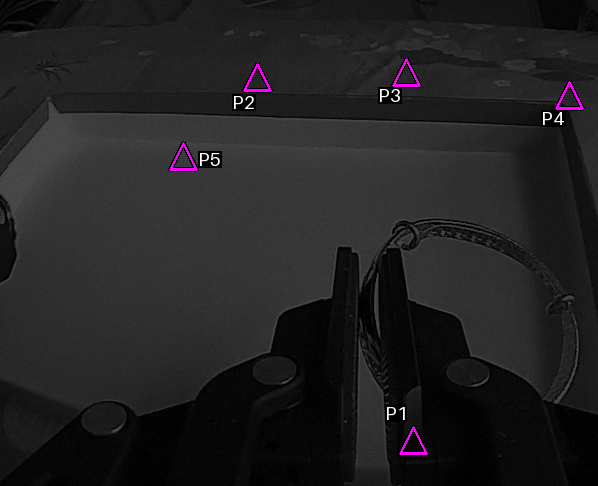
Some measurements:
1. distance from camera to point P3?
30.9 centimetres
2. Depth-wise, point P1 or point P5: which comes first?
point P1
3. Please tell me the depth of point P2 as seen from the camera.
32.4 centimetres
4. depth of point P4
27.9 centimetres
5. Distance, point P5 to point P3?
14.2 centimetres
